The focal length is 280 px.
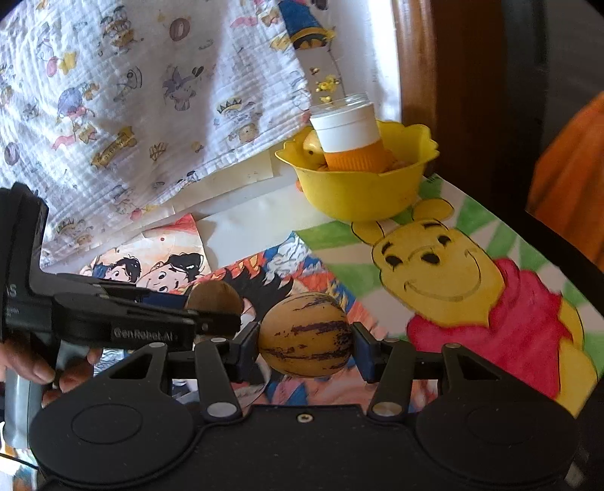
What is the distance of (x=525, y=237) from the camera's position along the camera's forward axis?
0.501 meters

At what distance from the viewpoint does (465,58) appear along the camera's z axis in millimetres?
314

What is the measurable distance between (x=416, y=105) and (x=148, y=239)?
19.34 inches

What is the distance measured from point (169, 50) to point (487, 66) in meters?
0.517

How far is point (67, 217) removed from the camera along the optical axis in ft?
0.985

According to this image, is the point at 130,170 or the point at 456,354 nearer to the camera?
the point at 456,354

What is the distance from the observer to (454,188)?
0.389 metres

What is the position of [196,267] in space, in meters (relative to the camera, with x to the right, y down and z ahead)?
(-0.151, 0.009, 0.373)

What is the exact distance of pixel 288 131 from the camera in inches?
15.57

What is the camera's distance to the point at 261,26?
287 mm

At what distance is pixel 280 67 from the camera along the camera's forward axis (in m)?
0.334

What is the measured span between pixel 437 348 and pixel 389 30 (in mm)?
468

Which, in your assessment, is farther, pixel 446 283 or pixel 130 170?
pixel 130 170

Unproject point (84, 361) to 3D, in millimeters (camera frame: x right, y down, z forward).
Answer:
(-149, 68, 138)

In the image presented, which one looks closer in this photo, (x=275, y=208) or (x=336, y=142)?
(x=336, y=142)

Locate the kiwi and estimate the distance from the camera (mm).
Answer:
(213,297), 219 mm

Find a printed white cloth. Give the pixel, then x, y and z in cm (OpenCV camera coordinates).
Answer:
[151,94], at (-20.2, -21.9, 28.4)

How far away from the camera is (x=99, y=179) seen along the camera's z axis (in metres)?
0.300

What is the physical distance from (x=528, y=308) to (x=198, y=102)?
493 mm
